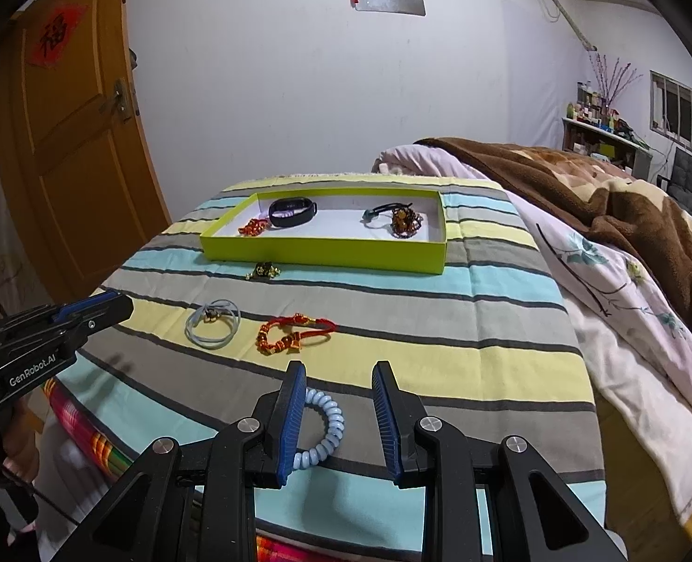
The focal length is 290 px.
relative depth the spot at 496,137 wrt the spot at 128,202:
60 cm.
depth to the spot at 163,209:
97 cm.
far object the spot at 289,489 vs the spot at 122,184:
The spot at 122,184.
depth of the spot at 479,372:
17 cm.
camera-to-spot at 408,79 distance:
121 cm.
